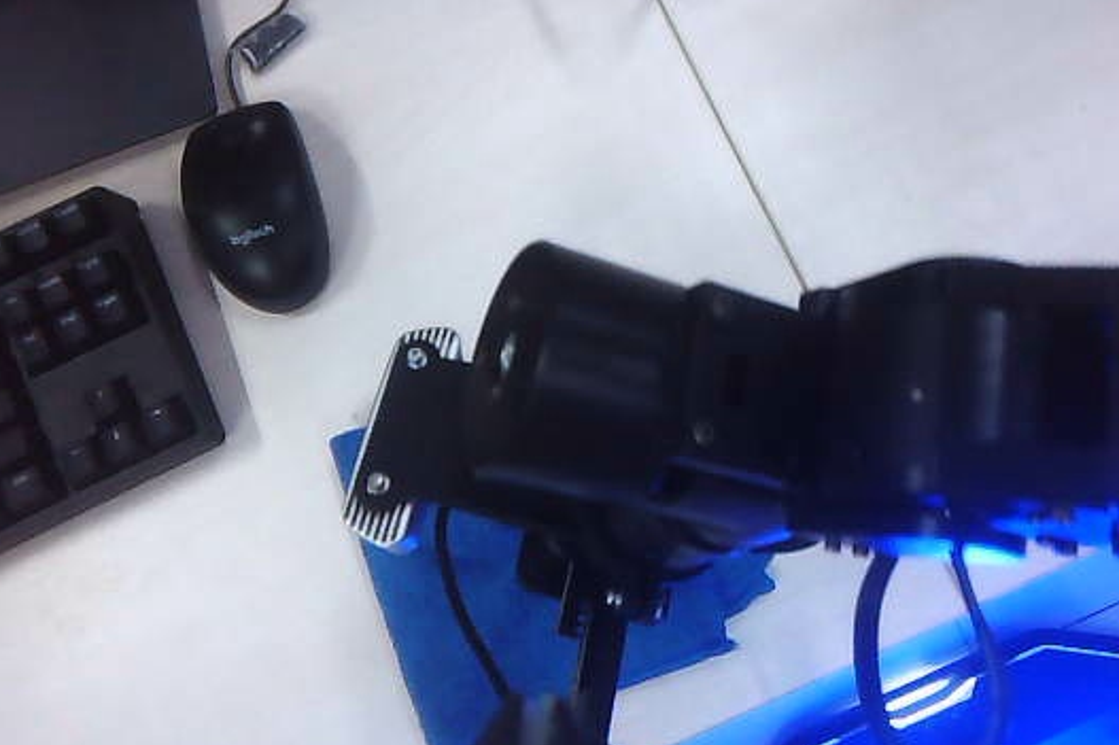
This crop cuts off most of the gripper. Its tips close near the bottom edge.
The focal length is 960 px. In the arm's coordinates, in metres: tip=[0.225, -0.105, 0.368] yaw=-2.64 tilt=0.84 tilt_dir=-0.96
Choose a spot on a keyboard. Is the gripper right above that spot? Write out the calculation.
Keyboard: at (71, 395)
Going straight down, the gripper lands at: (686, 666)
Error right in the picture ≈ -0.283 m
Error up in the picture ≈ 0.111 m
Picture right, in the arm's axes = (cos(yaw), sin(yaw)) = (cos(-2.64), sin(-2.64)) = (-0.877, -0.481)
Picture up, in the arm's axes = (-sin(yaw), cos(yaw)) = (0.481, -0.877)
Move = error right × picture right + error up × picture up = -0.283 × (-0.877, -0.481) + 0.111 × (0.481, -0.877) = (0.302, 0.039) m
Goal = tip + move = (0.225, -0.105) + (0.302, 0.039) = (0.527, -0.066) m
Distance to move = √(0.302² + 0.039²) = 0.305 m
Lined up (within 0.02 m)? 0.305 ≥ 0.02, so no
